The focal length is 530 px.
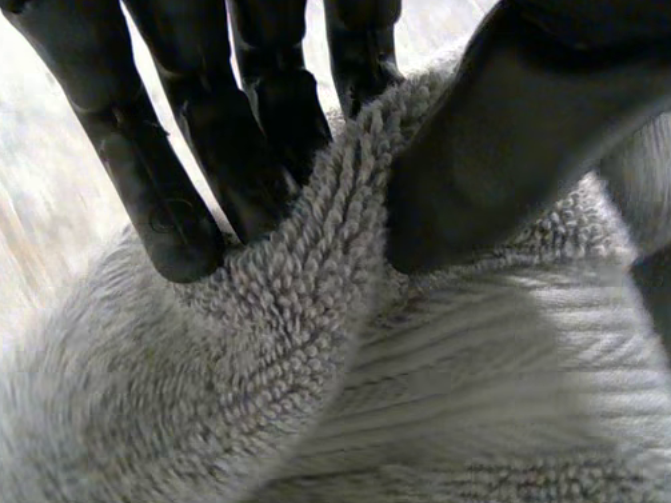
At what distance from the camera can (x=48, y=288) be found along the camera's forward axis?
1.922ft

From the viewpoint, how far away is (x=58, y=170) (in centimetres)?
64.8

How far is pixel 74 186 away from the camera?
649 millimetres

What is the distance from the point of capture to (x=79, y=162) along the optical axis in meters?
0.67

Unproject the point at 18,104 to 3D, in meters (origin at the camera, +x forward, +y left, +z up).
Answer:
(0.658, 0.393, 0.182)

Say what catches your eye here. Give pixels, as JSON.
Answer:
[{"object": "towel", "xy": [344, 387]}]

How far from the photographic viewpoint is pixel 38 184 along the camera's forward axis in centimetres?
62.9

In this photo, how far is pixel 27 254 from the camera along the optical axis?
59.1cm

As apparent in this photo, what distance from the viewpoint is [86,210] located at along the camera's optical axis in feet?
2.11

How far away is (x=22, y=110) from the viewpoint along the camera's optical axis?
65.7cm
